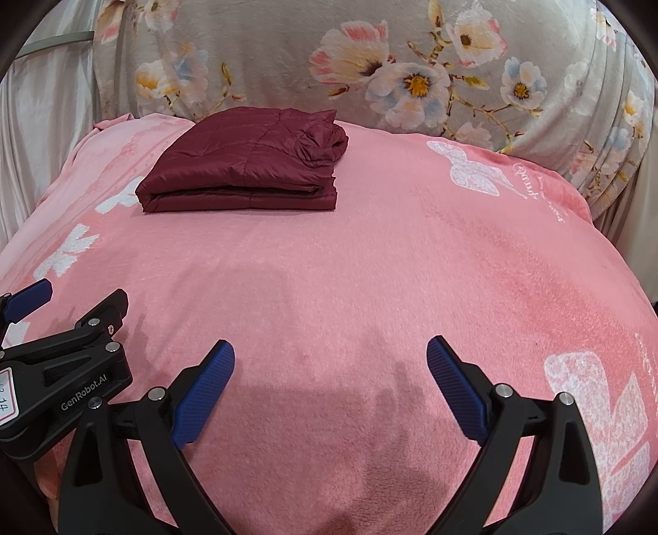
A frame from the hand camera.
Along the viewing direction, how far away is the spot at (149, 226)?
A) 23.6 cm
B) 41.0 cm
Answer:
A) 23.6 cm
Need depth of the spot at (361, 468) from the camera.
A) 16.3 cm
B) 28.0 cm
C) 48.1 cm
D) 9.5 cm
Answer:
D) 9.5 cm
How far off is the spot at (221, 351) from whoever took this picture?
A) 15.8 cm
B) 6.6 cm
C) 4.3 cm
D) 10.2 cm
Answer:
D) 10.2 cm
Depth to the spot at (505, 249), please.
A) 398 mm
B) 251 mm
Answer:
B) 251 mm
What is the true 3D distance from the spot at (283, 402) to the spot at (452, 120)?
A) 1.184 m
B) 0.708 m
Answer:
B) 0.708 m
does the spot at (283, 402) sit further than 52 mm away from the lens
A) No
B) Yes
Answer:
B) Yes
